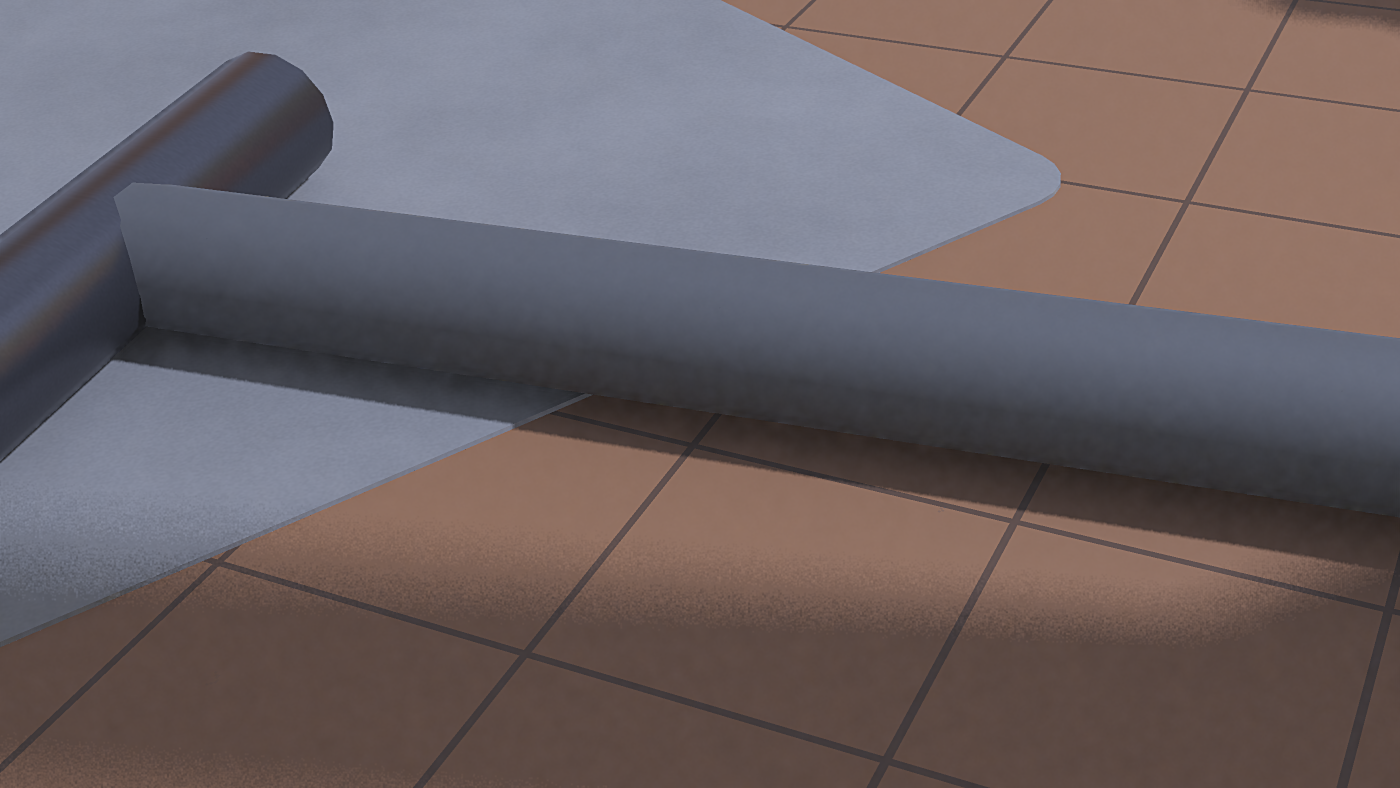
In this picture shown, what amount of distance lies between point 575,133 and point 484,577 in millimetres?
142

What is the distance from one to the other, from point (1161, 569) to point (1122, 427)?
2.1 cm

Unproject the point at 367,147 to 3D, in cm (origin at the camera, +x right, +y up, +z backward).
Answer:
(-6.8, 5.1, -38.3)

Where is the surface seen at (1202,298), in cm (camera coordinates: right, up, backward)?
(8.6, 1.6, -31.8)

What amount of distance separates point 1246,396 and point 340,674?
0.424 feet

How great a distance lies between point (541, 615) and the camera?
0.259 meters

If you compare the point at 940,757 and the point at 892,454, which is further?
the point at 892,454

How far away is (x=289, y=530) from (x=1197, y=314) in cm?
13.7

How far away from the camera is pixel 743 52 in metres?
0.413

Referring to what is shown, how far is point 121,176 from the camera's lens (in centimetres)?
31.8

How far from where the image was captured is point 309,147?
35.6 centimetres

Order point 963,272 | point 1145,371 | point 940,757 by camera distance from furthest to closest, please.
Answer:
1. point 963,272
2. point 1145,371
3. point 940,757

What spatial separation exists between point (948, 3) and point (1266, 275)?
0.444 ft

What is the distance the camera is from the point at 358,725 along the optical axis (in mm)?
242

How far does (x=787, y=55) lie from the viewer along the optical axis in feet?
1.345

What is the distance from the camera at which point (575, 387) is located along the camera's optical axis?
0.294 metres

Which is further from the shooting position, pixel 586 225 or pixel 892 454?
pixel 586 225

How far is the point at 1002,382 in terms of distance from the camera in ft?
0.869

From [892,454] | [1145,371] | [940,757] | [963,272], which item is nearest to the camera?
[940,757]

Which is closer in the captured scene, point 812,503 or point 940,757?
point 940,757

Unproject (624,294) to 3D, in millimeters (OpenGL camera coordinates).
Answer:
(-11, 15, -283)

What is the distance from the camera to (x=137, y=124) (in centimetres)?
39.8

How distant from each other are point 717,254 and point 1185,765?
107mm
